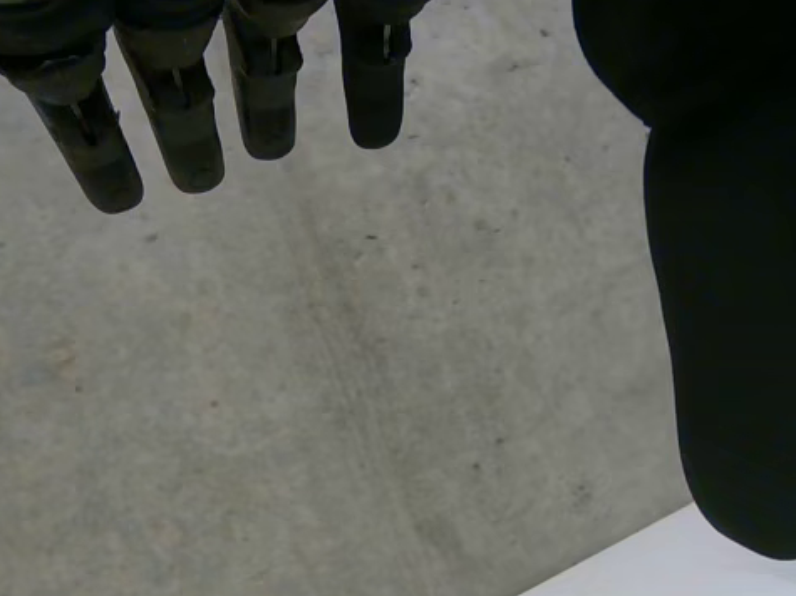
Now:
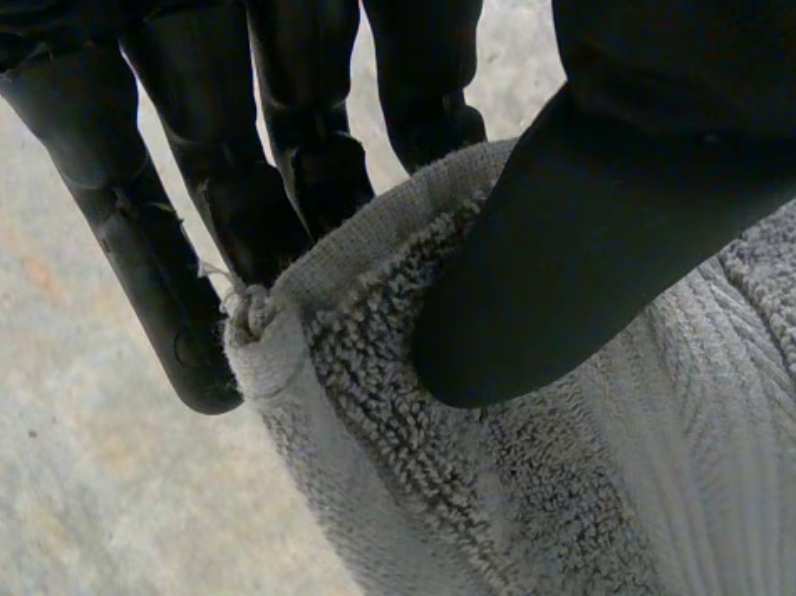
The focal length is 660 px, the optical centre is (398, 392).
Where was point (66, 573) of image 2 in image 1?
out of view
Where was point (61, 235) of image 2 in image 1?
out of view
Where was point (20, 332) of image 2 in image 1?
out of view
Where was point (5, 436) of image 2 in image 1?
out of view
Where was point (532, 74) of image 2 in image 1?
[447, 164]
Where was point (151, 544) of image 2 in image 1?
out of view
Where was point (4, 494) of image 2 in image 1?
out of view
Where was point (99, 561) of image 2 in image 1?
out of view
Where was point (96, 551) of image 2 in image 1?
out of view
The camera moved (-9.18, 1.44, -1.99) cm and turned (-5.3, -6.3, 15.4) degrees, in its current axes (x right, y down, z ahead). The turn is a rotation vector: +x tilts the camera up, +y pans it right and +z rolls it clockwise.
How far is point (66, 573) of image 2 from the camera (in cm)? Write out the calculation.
Match in image 1: out of view, so can't triangulate
Depth ~ 62.4 cm
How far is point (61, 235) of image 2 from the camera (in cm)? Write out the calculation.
Match in image 1: out of view, so can't triangulate
Depth ~ 62.5 cm
